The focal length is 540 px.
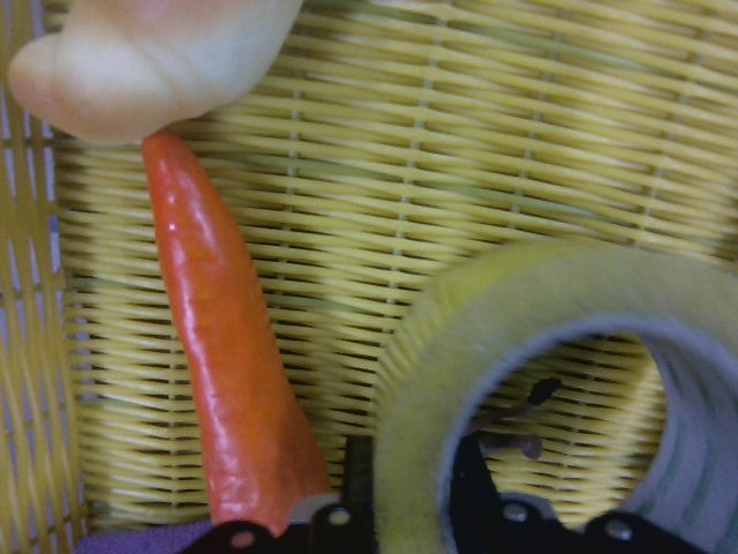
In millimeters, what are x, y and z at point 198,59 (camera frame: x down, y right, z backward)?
(-46, -36, -113)

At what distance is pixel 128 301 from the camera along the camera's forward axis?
170 millimetres

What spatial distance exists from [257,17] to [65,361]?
12.5 centimetres

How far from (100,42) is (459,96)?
8.9cm

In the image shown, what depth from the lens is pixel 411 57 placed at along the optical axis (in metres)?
0.14

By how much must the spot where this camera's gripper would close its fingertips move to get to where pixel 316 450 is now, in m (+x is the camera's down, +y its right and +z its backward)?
(-0.003, -0.029, -0.010)

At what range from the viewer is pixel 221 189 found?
6.13 inches

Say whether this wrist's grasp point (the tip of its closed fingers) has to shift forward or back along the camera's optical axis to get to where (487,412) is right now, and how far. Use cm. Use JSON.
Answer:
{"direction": "forward", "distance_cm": 2.5}

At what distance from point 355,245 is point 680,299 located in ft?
0.29

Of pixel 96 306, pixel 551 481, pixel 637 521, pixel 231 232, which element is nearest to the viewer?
pixel 637 521

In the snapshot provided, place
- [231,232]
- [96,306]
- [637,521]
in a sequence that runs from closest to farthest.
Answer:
[637,521] < [231,232] < [96,306]

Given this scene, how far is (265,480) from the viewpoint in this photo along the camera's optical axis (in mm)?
157

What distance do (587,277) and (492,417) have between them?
3.19 inches

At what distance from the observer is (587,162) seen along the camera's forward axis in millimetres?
155

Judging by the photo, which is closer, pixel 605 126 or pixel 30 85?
pixel 30 85

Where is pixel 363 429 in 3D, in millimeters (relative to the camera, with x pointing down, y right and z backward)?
(53, -2, -187)

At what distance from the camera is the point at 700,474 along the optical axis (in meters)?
0.16

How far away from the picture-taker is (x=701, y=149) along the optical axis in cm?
15.3

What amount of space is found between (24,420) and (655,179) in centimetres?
20.3

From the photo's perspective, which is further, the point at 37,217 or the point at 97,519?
the point at 97,519

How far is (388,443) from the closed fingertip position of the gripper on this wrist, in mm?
41

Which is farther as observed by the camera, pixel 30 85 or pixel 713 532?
pixel 713 532

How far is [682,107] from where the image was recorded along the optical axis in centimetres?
14.8

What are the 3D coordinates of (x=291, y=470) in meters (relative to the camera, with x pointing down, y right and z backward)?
(0.057, -0.024, -0.160)

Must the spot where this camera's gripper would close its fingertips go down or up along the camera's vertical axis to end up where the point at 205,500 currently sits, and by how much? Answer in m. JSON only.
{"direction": "down", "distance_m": 0.024}

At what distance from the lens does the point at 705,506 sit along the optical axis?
0.16 metres
